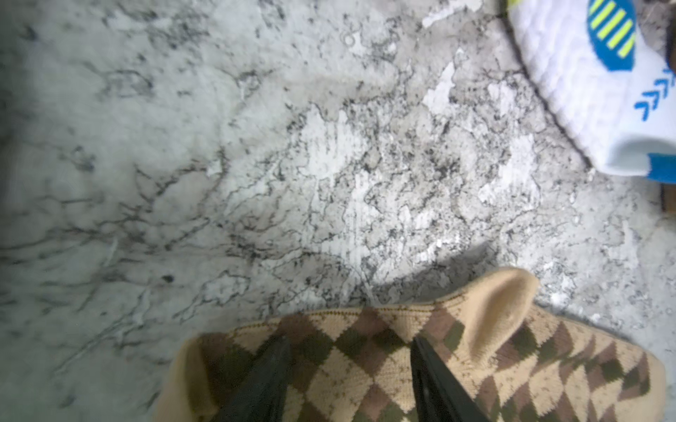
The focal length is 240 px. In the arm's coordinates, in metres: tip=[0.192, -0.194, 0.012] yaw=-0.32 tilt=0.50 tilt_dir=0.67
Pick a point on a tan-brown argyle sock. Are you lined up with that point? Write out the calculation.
Tan-brown argyle sock: at (366, 365)
Going straight down, the gripper lands at: (345, 348)
Gap right in the picture ≈ 0.008 m
Gap up in the picture ≈ -0.008 m
Picture right, in the arm's axes = (cos(yaw), sin(yaw)) = (cos(-0.32), sin(-0.32)) = (0.949, -0.315)
Picture up, in the arm's axes = (-sin(yaw), cos(yaw)) = (0.315, 0.949)
Move = gap right × picture right + gap up × picture up = 0.008 × (0.949, -0.315) + (-0.008) × (0.315, 0.949) = (0.005, -0.010) m
Goal = tip + move = (0.192, -0.194) + (0.005, -0.010) = (0.197, -0.204) m
Distance to move = √(0.005² + (-0.010)²) = 0.011 m
Lined up (within 0.02 m)? 0.011 < 0.02, so yes
